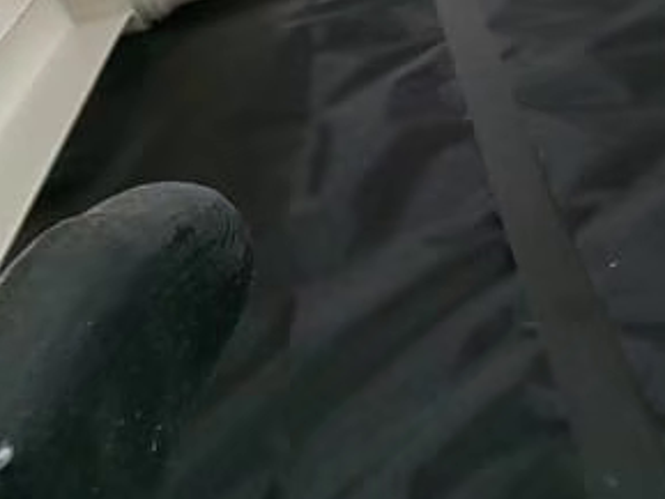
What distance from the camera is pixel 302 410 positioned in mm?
254

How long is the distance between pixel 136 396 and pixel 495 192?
24.4 cm

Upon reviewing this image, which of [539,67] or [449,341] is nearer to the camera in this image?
[449,341]

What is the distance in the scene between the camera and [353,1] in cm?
46.8

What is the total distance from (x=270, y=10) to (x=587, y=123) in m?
0.223

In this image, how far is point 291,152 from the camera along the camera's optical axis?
368 millimetres

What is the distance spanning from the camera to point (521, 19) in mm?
406

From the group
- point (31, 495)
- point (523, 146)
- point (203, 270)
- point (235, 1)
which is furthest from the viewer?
point (235, 1)

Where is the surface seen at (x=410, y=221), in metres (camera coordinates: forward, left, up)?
(0.312, -0.026, 0.009)

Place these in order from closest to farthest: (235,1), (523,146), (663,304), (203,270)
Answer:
(203,270)
(663,304)
(523,146)
(235,1)

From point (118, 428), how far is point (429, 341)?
0.189m

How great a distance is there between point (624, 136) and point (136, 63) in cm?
27.0

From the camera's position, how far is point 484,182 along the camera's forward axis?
1.038 ft

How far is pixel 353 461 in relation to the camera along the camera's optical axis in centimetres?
23.2

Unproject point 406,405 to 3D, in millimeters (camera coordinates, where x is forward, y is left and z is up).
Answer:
(242, -19, -39)

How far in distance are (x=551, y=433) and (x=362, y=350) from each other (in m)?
0.068

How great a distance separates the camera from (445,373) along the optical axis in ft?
0.810

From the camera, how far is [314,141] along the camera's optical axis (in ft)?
1.210

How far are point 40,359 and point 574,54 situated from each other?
335 mm

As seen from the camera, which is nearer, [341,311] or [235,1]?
[341,311]

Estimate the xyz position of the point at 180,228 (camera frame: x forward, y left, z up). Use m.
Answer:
(0.087, 0.014, 0.002)

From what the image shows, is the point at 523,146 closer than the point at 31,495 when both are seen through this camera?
No

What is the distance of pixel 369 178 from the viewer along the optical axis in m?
0.338
